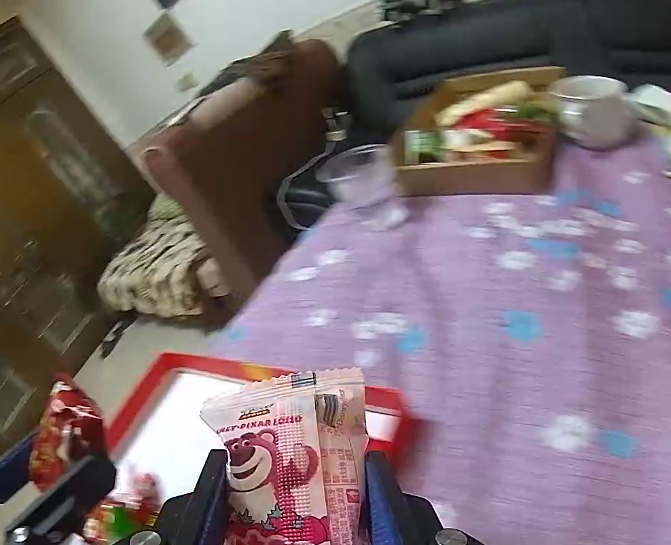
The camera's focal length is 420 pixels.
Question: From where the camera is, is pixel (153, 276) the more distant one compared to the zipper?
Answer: can't see any zipper

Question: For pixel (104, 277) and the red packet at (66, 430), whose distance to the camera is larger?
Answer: pixel (104, 277)

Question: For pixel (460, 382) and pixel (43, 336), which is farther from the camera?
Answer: pixel (43, 336)

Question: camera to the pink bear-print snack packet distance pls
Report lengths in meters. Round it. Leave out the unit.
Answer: 0.1

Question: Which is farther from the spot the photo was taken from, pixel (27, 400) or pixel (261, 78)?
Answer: pixel (27, 400)

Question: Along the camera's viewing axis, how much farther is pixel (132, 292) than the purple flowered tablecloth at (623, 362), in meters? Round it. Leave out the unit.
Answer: 1.9

